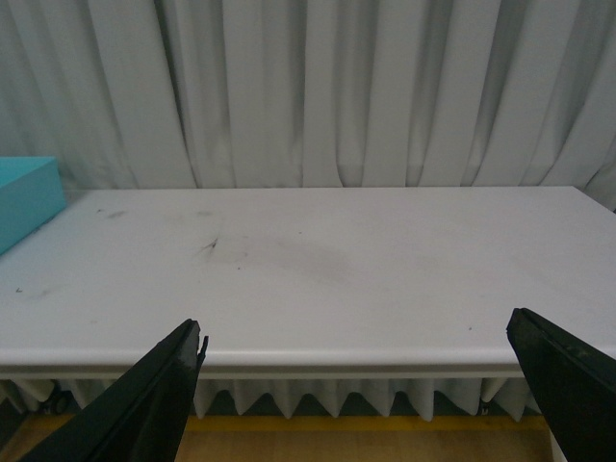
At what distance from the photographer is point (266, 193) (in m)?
0.768

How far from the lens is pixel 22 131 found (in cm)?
68.4

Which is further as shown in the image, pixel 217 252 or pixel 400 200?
pixel 400 200

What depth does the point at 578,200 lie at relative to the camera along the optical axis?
29.67 inches

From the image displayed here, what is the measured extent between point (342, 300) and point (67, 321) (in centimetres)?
34.6

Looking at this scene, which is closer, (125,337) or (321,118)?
(125,337)

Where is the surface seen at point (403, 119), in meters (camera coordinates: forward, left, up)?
(0.665, -0.166, 0.202)

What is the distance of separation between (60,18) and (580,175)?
95.0cm

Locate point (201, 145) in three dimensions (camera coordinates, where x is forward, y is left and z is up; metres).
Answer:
(0.702, 0.196, 0.165)

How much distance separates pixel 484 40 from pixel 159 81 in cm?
53.2

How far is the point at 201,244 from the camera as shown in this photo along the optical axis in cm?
60.2

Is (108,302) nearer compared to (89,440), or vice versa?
(89,440)

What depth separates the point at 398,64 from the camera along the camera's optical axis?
0.620 meters

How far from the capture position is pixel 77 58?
2.021 ft

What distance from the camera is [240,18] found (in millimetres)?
579

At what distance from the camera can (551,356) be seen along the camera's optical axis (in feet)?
0.278

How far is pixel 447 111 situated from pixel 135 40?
52.9 centimetres

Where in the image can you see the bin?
(25, 198)
